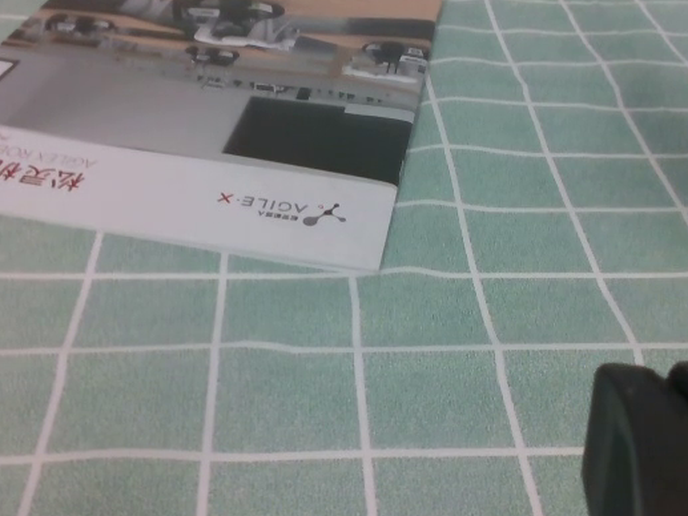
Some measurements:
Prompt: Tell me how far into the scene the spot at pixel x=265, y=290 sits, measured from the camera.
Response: about 270 mm

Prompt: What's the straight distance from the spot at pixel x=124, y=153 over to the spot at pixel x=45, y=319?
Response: about 90 mm

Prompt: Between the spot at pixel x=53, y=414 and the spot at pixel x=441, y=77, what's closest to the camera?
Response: the spot at pixel x=53, y=414

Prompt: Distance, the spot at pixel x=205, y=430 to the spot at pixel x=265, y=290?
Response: about 58 mm

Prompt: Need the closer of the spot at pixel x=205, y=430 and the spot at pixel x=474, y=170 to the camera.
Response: the spot at pixel x=205, y=430

